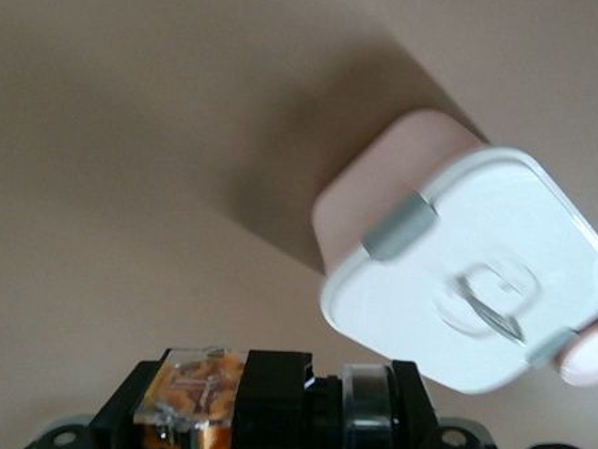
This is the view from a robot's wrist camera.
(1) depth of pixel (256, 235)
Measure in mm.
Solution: Around 592 millimeters.
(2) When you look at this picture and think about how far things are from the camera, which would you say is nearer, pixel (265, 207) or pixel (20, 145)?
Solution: Pixel (20, 145) is closest.
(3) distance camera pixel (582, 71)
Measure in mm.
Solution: It's 565 millimeters away.
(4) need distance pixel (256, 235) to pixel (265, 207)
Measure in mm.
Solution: Somewhere around 39 millimeters.
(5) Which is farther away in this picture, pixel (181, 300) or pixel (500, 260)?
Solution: The more distant is pixel (181, 300).
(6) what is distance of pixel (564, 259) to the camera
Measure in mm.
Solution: 516 millimeters.
